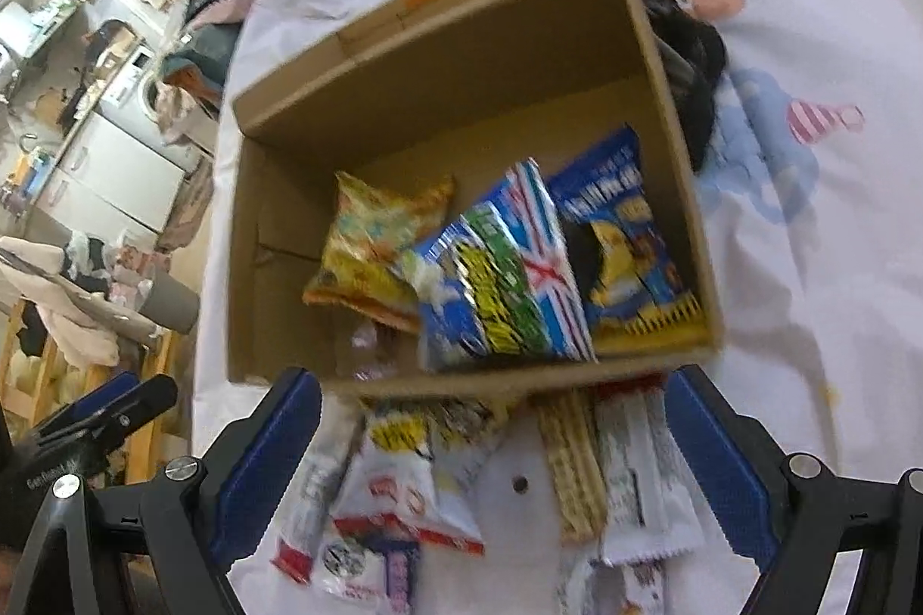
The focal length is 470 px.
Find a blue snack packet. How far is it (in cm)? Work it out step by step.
Location: (495, 288)
Edge pixels: (417, 293), (567, 257)
Size in pixels = √((567 − 417)² + (293 − 257)²) = 154 px
True size ≈ 8.0 cm
Distance from the camera = focal length × true size ÷ size in pixels = 470 × 8.0 ÷ 154 = 24.4 cm
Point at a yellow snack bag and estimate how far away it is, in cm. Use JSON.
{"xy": [378, 223], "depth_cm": 29.2}
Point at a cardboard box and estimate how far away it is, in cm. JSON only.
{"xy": [520, 53], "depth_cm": 25.5}
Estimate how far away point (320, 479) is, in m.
0.275
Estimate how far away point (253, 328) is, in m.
0.282
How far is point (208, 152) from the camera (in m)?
0.996
